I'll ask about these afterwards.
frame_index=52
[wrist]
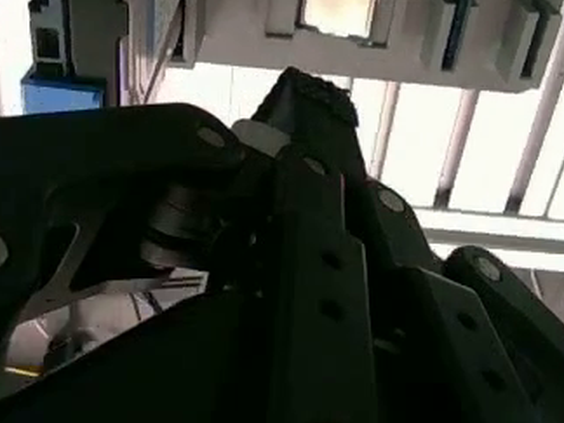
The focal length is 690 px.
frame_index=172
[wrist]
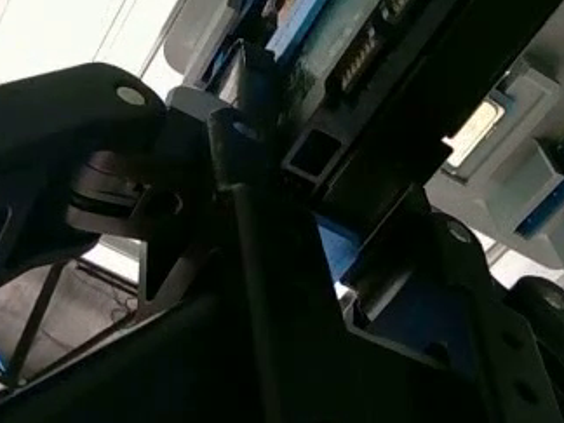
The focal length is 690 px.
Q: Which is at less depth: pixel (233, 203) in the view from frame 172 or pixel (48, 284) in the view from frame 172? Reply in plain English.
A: The closer one is pixel (233, 203) in the view from frame 172.
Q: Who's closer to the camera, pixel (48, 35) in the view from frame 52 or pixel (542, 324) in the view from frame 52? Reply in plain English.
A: Pixel (542, 324) in the view from frame 52 is nearer.
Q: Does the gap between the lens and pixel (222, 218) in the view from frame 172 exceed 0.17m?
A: no
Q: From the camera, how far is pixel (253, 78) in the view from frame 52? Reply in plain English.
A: Roughly 0.341m from the viewpoint.
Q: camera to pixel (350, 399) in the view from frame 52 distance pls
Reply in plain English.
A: Around 0.074m.
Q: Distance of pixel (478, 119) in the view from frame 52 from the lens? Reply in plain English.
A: About 0.354m from the camera.
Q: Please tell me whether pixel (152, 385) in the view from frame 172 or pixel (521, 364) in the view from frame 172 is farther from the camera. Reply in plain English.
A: Farther: pixel (521, 364) in the view from frame 172
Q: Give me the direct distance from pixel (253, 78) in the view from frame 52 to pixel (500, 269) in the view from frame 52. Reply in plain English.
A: Roughly 0.236m.
